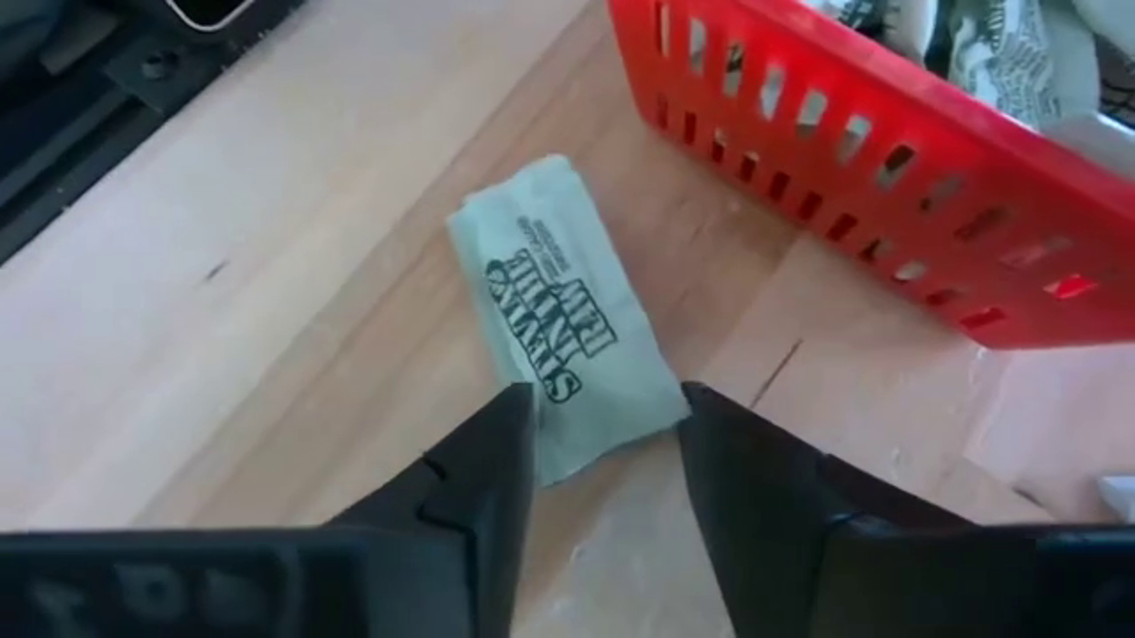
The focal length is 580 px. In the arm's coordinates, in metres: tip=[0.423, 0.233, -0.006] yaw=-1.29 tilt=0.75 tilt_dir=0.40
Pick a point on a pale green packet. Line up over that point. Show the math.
Pale green packet: pixel (566, 337)
Going straight down, the gripper lands at: (619, 415)
Gap right in the picture ≈ -0.009 m
Gap up in the picture ≈ 0.014 m
Picture right, in the arm's axes = (cos(yaw), sin(yaw)) = (cos(-1.29), sin(-1.29)) = (0.277, -0.961)
Picture up, in the arm's axes = (-sin(yaw), cos(yaw)) = (0.961, 0.277)
Move = gap right × picture right + gap up × picture up = -0.009 × (0.277, -0.961) + 0.014 × (0.961, 0.277) = (0.011, 0.013) m
Target = tip + move = (0.423, 0.233) + (0.011, 0.013) = (0.434, 0.246) m
Length of the move = √(0.011² + 0.013²) = 0.017 m
Already lined up (within 0.02 m)? 0.017 < 0.02, so yes
